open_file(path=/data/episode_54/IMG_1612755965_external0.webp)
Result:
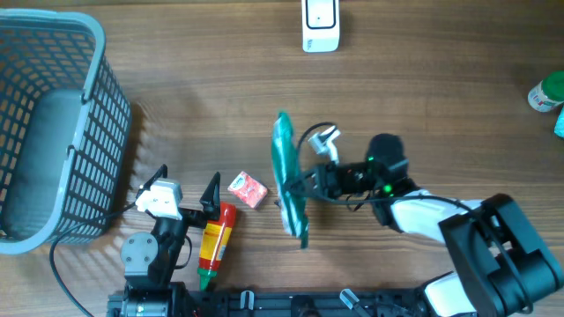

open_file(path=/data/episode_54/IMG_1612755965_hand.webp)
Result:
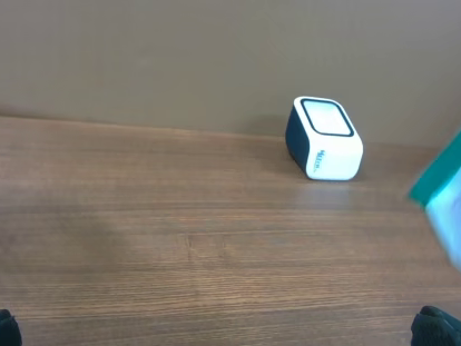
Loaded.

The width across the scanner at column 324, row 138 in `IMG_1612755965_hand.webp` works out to 11 centimetres.
